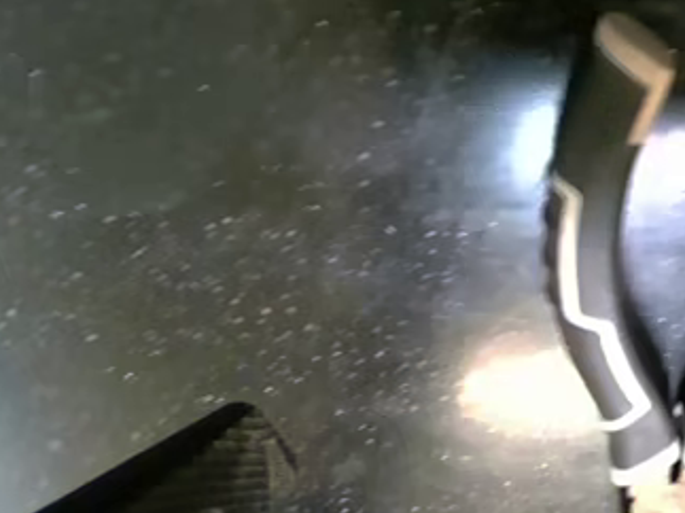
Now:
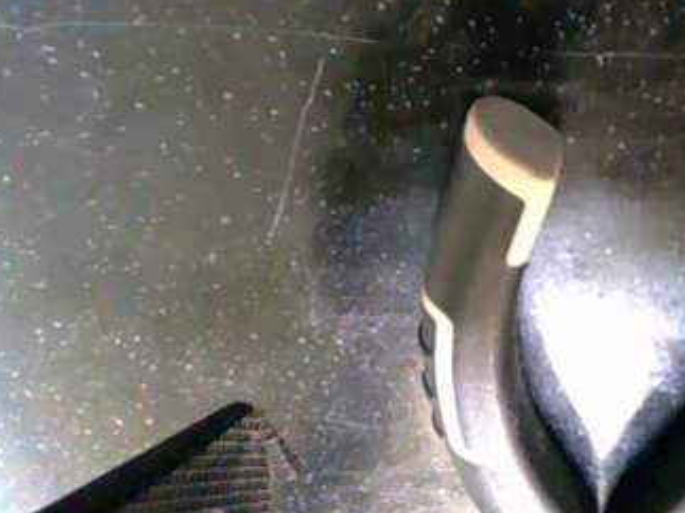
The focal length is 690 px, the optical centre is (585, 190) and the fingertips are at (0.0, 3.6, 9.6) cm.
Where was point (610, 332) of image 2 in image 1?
out of view
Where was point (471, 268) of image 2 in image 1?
[602, 145]
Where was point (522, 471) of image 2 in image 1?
[622, 339]
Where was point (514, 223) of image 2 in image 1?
[638, 106]
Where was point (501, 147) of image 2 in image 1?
[630, 45]
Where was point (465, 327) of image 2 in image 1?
[591, 199]
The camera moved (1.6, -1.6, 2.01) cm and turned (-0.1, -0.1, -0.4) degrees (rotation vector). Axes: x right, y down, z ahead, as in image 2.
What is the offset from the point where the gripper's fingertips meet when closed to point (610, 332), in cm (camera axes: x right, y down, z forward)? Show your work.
In image 1: out of view, so can't triangulate
Depth by eye ≈ 10.7 cm
Right of the camera = (x - centre x) × depth / focal length = (610 - 585) × 10.7 / 690 = 0.4 cm
Down from the camera = (y - centre y) × depth / focal length = (332 - 190) × 10.7 / 690 = 2.2 cm
From the fingertips = (right, down, depth) - fingertips = (0.4, 2.2, 10.7) - (0.0, 3.6, 9.6) = (0.4, -1.4, 1.1) cm
Would closing now pinch that exact spot? no
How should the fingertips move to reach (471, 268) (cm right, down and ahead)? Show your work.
In image 1: (602, 145)
Lens distortion: small
Corrected for the turn = (602, 145) rotated by (0.1, 0.1, 0.4) degrees = (604, 144)
Parallax in x = 604 - 471 = 133 px
Pixels from centre = 604 - 585 = 19 px
Depth = (focal length × move right - pixels from centre × move ahead) / parallax = (690 × 1.6 - 19 × 2.01) / 133 = (1104 - 38.19) / 133 = 1065.81 / 133 = 8.0 cm
Right of the camera = (x - centre x) × depth / focal length = (471 - 585) × 8.0 / 690 = -1.3 cm
Down from the camera = (y - centre y) × depth / focal length = (268 - 190) × 8.0 / 690 = 0.9 cm
From the fingertips = (right, down, depth) - fingertips = (-1.3, 0.9, 8.0) - (0.0, 3.6, 9.6) = (-1.3, -2.7, -1.6) cm
Would closing now pinch that exact spot? no
